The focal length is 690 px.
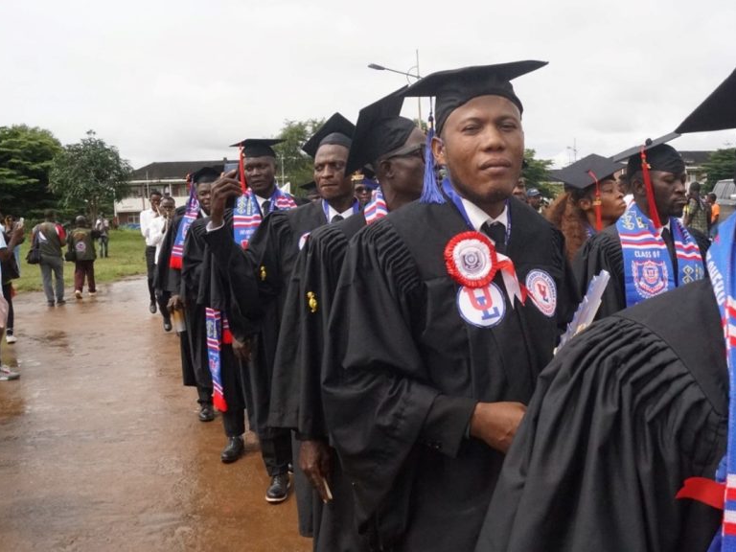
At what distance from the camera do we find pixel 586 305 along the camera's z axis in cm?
206

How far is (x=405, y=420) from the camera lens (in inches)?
80.9

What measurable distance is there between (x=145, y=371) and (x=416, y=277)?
22.8 ft

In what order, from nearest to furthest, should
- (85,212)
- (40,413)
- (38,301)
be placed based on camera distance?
(40,413) → (38,301) → (85,212)

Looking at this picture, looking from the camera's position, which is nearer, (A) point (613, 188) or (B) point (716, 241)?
(B) point (716, 241)

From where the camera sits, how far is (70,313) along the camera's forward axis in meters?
13.2

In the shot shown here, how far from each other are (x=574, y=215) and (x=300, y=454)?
3.35 m

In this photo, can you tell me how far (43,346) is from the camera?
1021 cm

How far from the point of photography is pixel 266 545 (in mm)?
4035

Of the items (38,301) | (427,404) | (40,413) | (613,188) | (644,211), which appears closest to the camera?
(427,404)

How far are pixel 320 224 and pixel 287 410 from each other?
1.50 metres

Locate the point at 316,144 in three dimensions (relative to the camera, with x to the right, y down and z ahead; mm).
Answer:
(-349, -905, 4748)

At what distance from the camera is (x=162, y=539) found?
4.14 metres

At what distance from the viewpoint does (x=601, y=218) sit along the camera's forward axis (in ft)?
16.7

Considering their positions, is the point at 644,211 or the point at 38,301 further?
the point at 38,301

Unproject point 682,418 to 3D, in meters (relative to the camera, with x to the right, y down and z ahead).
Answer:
(0.51, 0.23, 1.10)

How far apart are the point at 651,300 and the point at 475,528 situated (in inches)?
41.9

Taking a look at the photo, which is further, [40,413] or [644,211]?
[40,413]

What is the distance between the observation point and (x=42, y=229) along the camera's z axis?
44.4 feet

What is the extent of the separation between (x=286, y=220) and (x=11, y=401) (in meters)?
4.69

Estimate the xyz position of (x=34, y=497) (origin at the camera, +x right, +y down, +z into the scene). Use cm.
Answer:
(-229, 153, 486)

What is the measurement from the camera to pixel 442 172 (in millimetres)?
3088

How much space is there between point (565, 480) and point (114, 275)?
808 inches
